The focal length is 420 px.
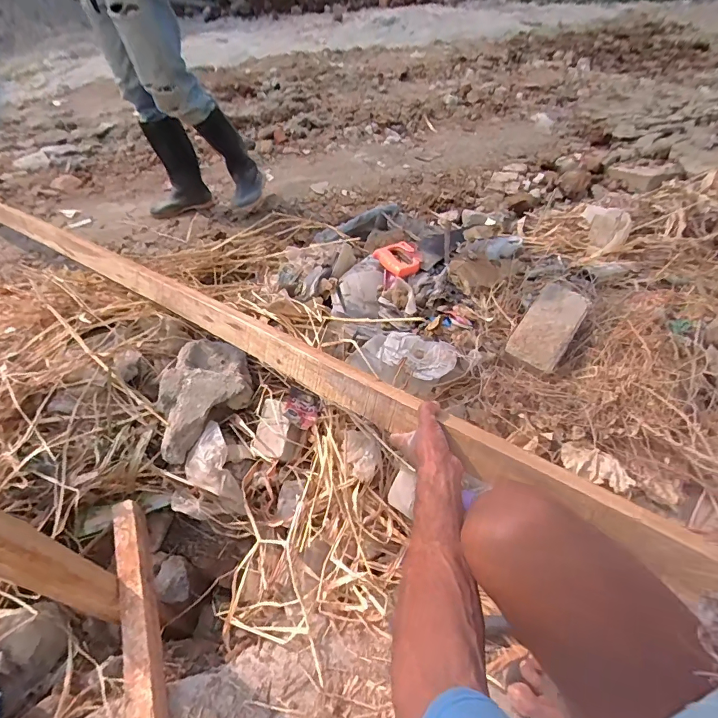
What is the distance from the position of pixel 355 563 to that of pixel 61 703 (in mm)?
504

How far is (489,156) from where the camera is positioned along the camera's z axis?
2171 millimetres

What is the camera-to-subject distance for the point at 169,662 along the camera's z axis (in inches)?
29.31

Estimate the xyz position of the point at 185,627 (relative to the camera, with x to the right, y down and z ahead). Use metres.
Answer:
(-0.383, 0.592, 0.922)

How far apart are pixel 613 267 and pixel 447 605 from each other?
1.063 meters

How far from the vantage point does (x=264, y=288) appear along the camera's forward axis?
3.745 feet

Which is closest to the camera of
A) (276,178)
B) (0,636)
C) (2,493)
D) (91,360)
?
(0,636)

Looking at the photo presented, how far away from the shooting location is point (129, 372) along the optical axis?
2.990 ft

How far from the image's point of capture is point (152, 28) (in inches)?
45.92

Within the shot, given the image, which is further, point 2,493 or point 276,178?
point 276,178

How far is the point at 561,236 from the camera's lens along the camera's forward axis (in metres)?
1.321

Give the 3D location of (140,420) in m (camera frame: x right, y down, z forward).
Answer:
(-0.464, 0.130, 0.887)

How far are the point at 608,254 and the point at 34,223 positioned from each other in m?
1.706

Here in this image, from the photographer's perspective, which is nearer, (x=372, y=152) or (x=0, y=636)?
(x=0, y=636)

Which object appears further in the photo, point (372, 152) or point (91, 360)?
point (372, 152)

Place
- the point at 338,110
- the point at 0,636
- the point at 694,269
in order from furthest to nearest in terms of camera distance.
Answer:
1. the point at 338,110
2. the point at 694,269
3. the point at 0,636

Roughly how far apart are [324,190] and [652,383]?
145.2 cm

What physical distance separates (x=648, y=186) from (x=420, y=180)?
0.986 meters

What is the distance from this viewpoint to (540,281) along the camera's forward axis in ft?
3.489

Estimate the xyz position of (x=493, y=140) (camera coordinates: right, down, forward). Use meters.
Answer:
(0.768, -1.245, 2.378)

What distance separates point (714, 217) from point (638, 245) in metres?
0.380

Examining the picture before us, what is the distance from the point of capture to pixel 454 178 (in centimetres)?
191.2

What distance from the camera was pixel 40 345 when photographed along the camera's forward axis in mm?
927
